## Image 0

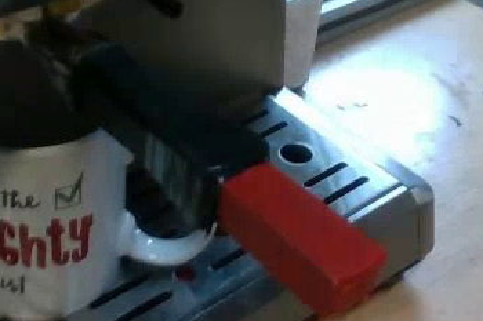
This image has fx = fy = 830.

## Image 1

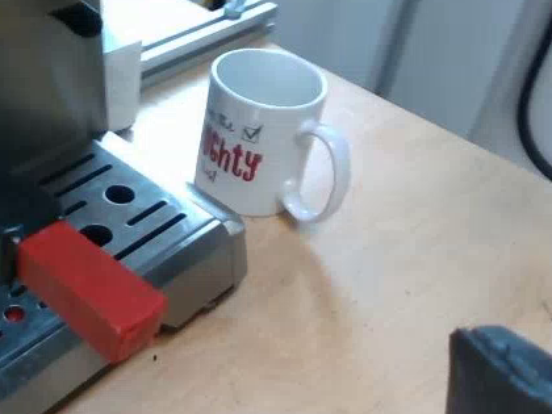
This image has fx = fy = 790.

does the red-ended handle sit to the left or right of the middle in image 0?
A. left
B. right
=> B
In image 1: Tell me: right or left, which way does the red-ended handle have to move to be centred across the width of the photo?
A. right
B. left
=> A
